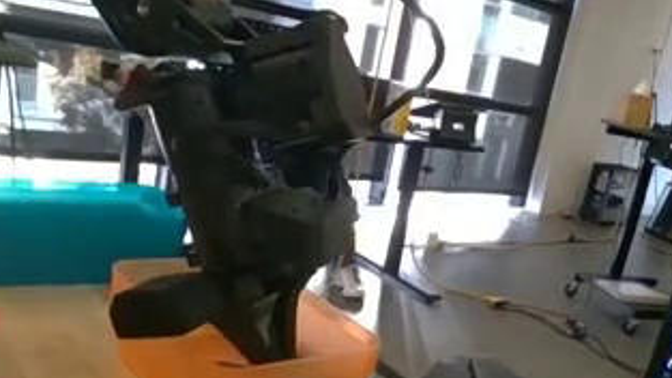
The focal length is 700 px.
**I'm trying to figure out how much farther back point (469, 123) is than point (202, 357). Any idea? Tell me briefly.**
The gap is 9.4 feet.

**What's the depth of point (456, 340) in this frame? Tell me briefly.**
Depth: 9.6 feet.

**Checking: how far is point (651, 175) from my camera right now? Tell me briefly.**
11.6 feet or so.

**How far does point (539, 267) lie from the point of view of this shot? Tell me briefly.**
Close to 14.2 feet.

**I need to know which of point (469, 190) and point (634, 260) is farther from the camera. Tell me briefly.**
point (469, 190)

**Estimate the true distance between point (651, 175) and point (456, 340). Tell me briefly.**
Approximately 4.9 feet.

